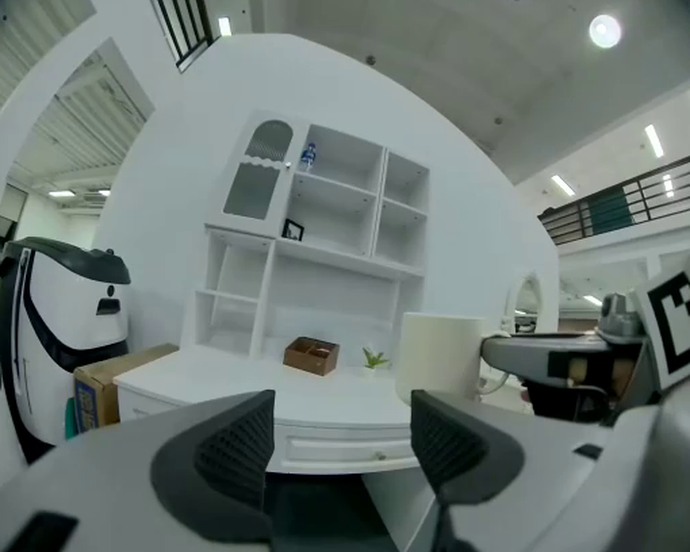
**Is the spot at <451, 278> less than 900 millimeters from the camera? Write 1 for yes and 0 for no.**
0

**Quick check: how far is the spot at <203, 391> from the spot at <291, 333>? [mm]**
627

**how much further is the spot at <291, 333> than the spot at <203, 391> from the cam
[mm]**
623

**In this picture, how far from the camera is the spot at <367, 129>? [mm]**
1277

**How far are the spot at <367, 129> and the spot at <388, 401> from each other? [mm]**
1592

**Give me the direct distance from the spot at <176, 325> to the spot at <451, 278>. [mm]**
1639

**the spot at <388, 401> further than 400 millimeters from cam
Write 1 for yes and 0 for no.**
1

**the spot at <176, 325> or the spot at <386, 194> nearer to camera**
spot at <176, 325>

